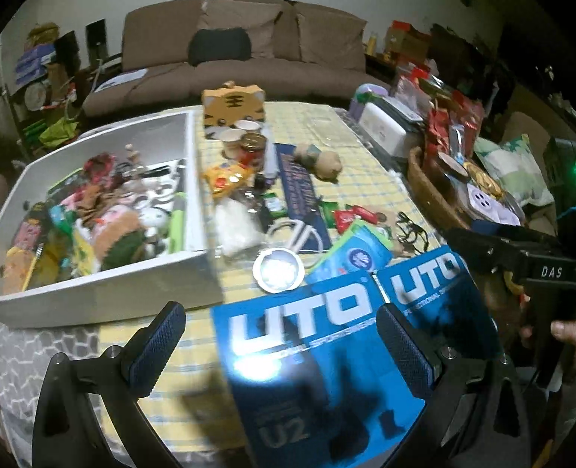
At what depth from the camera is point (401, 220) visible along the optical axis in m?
0.388

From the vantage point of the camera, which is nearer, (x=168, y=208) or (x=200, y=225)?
(x=200, y=225)

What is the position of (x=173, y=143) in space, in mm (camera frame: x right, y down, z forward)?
(-215, -172, 375)

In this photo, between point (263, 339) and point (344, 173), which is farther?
point (344, 173)

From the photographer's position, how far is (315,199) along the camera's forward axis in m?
0.387

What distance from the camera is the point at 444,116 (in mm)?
411

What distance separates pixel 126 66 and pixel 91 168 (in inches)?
58.21

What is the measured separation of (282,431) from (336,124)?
68.5 cm

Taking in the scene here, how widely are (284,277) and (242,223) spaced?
8.4cm

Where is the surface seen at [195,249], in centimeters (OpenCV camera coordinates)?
(-7.2, 1.2, 16.8)

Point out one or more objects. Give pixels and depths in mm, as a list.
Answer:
- red can [254,149]: 369 mm
- table [362,163]: 488 mm
- white bin [100,287]: 148 mm
- tiger-faced box [234,105]: 425 mm
- blue packet [356,255]: 310 mm
- round tin [278,271]: 277 mm

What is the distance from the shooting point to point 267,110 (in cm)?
59.6

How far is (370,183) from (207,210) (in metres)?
0.321

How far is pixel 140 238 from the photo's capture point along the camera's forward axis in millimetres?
224

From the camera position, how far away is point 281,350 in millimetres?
179

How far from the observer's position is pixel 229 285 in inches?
10.65

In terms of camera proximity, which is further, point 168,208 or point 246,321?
point 168,208

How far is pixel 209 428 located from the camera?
0.162 m
